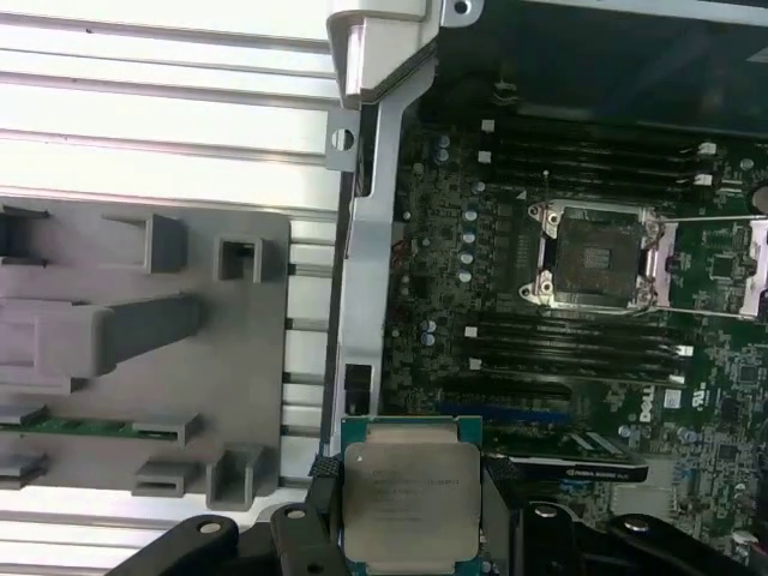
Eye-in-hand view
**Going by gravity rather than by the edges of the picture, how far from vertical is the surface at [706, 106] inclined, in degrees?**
0 deg

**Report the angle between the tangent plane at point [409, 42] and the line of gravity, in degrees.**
90 deg

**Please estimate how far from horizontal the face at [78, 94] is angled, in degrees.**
0 deg

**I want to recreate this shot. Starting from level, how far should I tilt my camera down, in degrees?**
86 deg

